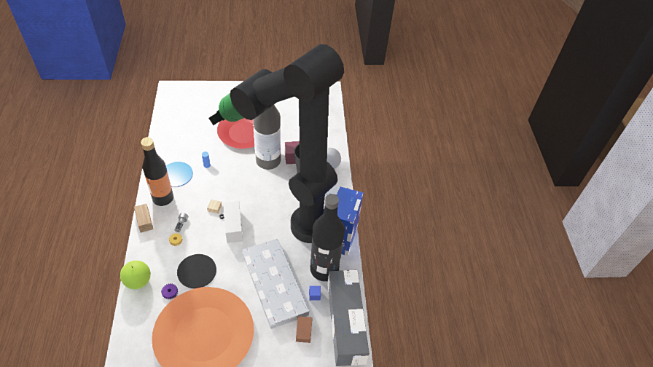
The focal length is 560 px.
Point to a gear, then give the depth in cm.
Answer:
[170, 293], 137.6 cm

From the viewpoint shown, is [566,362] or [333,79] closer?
[333,79]

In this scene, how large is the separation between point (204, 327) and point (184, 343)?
0.057 metres

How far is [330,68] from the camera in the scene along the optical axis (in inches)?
43.28

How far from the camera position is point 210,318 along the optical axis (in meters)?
1.349

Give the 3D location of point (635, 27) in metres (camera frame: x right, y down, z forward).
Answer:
(1.118, -0.565, 2.011)

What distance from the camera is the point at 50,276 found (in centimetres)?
218.3

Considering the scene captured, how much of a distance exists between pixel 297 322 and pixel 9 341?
1.292m

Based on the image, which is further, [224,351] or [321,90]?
[224,351]

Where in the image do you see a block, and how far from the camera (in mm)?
[304, 329], 1328 mm

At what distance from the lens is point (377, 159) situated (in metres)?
2.669

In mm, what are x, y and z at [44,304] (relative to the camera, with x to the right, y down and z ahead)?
(-1071, 457, 2110)

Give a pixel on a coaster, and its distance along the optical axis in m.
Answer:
[196,271], 1.427 m

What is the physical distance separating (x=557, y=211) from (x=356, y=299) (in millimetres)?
1554

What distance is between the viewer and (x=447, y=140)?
2775 millimetres

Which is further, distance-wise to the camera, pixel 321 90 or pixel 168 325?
pixel 168 325

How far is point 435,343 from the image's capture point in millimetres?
2101

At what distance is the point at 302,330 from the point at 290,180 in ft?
1.184

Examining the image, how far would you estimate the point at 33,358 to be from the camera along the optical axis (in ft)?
6.491

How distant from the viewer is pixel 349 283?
1.360 metres
